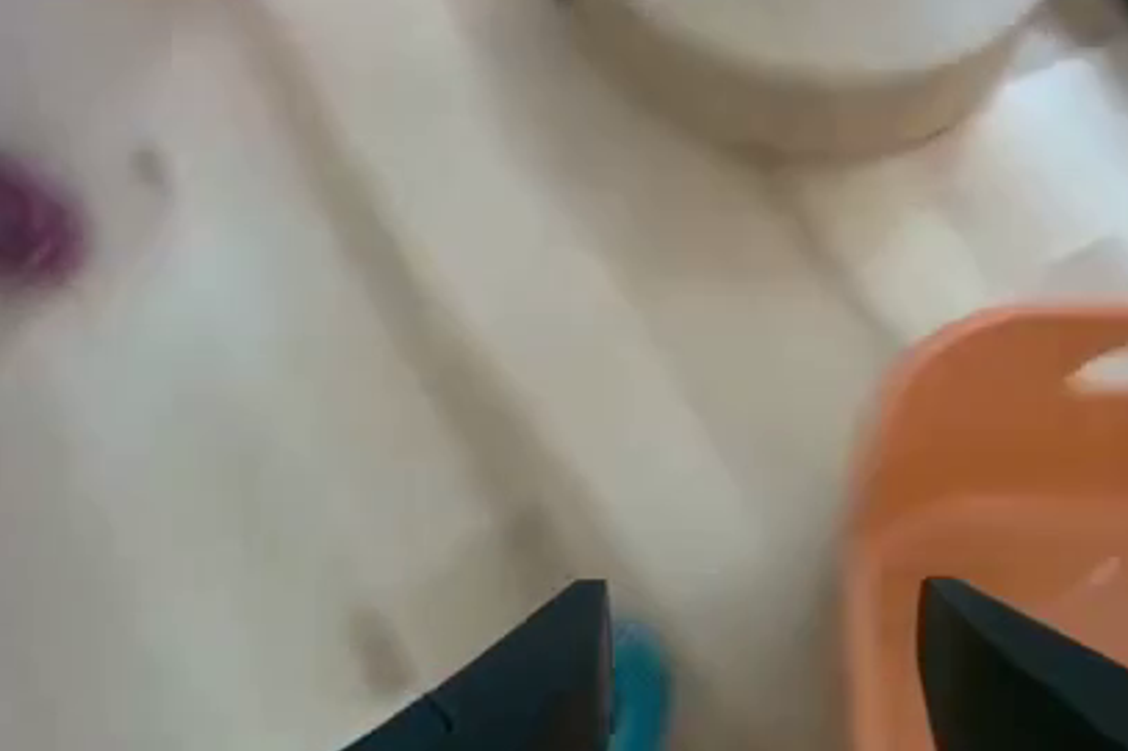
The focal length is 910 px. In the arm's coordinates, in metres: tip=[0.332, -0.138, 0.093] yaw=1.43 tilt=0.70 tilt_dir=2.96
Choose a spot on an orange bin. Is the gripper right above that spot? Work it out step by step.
Orange bin: at (1107, 436)
Where the gripper would land: (729, 702)
Gap right in the image: about 0.079 m
Gap up in the image: about 0.054 m
Image right, in the arm's axes = (cos(yaw), sin(yaw)) = (cos(1.43), sin(1.43)) = (0.140, 0.990)
Image up, in the arm's axes = (-sin(yaw), cos(yaw)) = (-0.990, 0.140)
Move = gap right * image right + gap up * image up = 0.079 * (0.140, 0.990) + 0.054 * (-0.990, 0.140) = (-0.042, 0.086) m
New position = tip + move = (0.332, -0.138) + (-0.042, 0.086) = (0.290, -0.052) m
Length of the move = sqrt((-0.042)^2 + 0.086^2) = 0.096 m
Lined up (within 0.02 m)? 0.096 >= 0.02, so no
